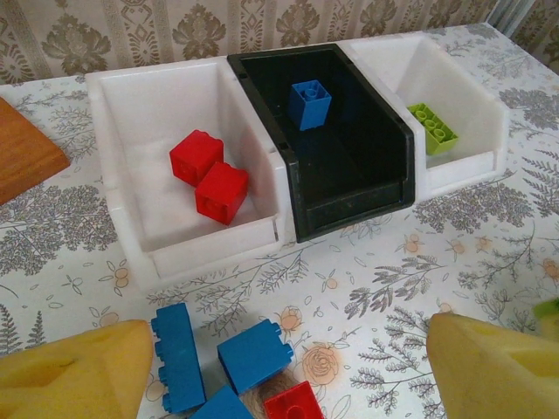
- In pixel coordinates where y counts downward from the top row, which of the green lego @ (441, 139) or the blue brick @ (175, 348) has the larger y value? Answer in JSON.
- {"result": "the blue brick"}
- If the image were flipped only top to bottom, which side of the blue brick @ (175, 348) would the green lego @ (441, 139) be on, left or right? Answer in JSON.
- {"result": "right"}
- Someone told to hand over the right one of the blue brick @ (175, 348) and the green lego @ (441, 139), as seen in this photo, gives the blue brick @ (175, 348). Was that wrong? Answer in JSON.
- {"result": "yes"}
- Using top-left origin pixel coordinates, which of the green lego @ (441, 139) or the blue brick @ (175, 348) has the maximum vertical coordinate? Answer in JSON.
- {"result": "the blue brick"}
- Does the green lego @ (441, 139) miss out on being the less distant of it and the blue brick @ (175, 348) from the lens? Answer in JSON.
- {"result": "yes"}
